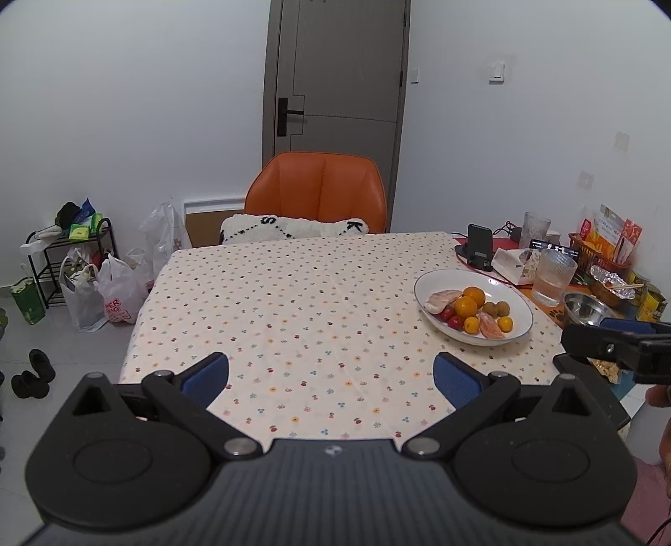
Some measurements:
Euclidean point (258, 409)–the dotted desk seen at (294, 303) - 21 centimeters
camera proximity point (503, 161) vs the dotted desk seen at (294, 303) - The dotted desk seen at (294, 303)
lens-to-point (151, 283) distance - 160 centimeters
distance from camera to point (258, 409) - 32 centimeters
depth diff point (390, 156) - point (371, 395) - 160 centimeters
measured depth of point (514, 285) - 60 centimeters
